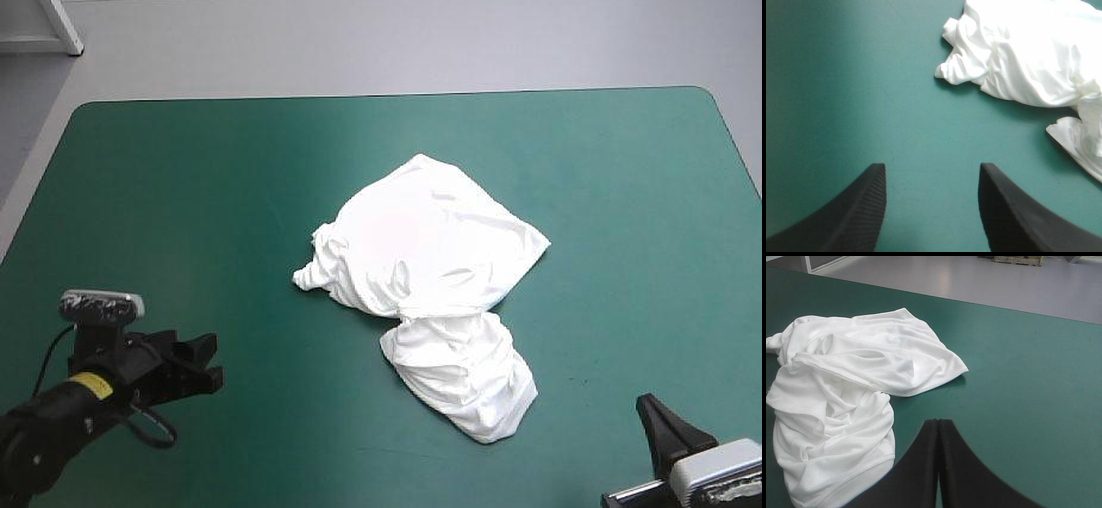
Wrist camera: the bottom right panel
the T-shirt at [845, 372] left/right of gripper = Left
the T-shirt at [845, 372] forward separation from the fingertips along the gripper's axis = 9.1 inches
